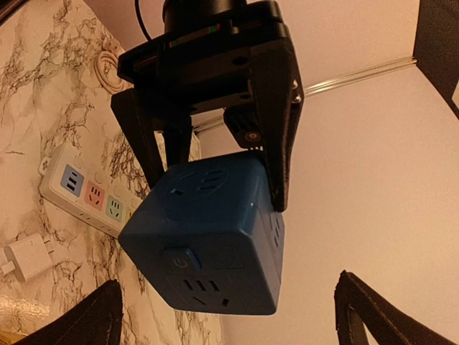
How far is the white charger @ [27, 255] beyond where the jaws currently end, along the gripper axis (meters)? Close to 0.070 meters.
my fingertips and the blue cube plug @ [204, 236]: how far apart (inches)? It's 1.3 inches.
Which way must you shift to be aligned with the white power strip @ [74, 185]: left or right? Confirmed: left.
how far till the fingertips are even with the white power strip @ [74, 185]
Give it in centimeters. Something like 18.4 centimeters.
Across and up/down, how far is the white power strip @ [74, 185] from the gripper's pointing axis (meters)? The gripper should go 0.193 meters left and 0.052 meters down.
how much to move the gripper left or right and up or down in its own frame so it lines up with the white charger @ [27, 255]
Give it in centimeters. The alignment correction needed for the white charger @ [27, 255] in the gripper's own frame is 20.0 centimeters left and 7.1 centimeters down.
